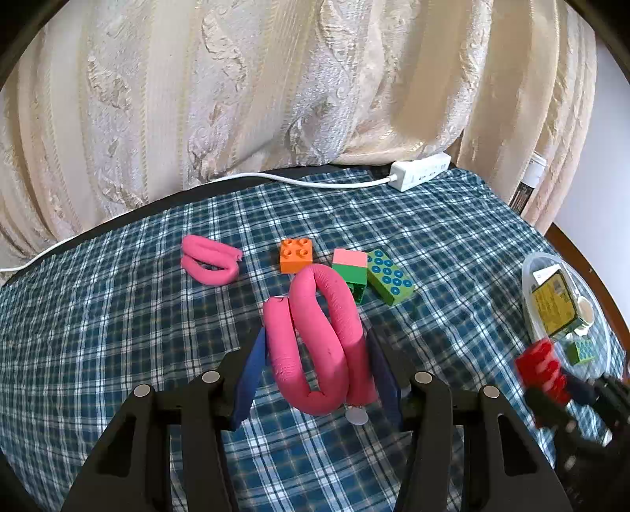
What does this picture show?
A black gripper is at a folded pink foam object above a plaid cloth, with toy bricks and a clear container nearby.
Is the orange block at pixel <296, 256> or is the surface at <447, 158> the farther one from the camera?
the surface at <447, 158>
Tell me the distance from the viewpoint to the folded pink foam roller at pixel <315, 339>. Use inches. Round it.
4in
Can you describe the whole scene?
A surface covered with a blue, green and white plaid cloth stands in front of pale patterned curtains. A black gripper is around a folded pink foam object, and a smaller pink one lies on the cloth near several colourful toy bricks. A white power strip with a cable sits at the back, and a clear container holding a few items is on the right.
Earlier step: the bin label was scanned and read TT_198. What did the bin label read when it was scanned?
TT_198
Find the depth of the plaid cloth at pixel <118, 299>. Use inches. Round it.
8in
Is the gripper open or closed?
Partly open, around a pink object
